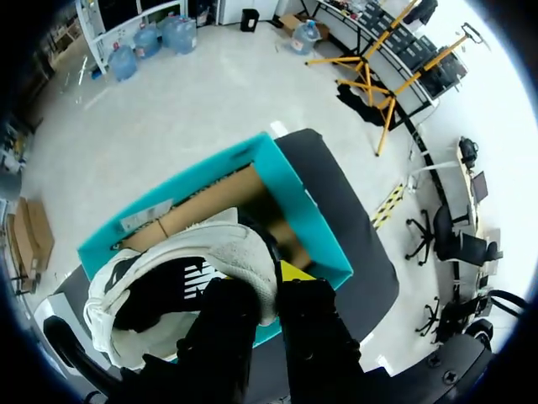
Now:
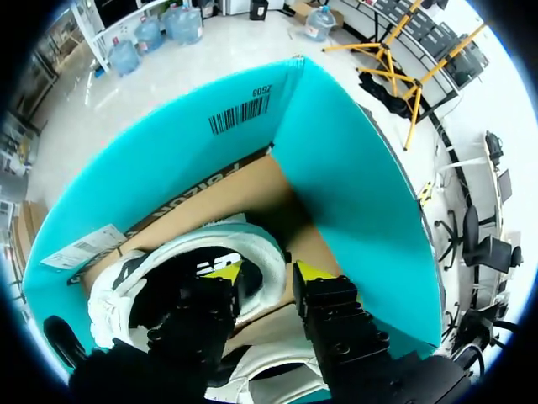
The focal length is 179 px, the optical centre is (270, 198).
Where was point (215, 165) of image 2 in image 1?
[227, 172]
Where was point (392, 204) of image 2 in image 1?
[298, 187]
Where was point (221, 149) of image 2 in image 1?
[231, 166]
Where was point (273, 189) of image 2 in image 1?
[254, 185]
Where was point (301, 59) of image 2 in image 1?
[264, 134]
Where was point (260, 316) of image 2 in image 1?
hidden
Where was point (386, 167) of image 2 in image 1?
[292, 173]
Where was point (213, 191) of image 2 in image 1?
[222, 186]
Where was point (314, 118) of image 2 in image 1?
[270, 155]
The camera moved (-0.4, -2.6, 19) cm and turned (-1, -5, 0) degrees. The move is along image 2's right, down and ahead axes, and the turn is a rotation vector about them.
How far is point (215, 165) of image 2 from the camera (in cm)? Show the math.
Match in image 1: (227, 172)
Lens distortion: small
Without the rotation = (227, 172) rotated by (1, 5, 0) degrees = (243, 169)
Shift in x = 243 - 215 = 28 px
Pixels from centre = 243 - 270 = -27 px
Depth = (focal length * move right - pixels from centre * move ahead) / shift = (179 * (-0.4) - (-27) * 19) / 28 = (-71.6 - (-513)) / 28 = 441.4 / 28 = 15.8 cm
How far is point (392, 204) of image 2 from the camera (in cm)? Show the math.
Match in image 1: (298, 187)
Lens distortion: too large to triangulate
Estimated depth: about 8.7 cm
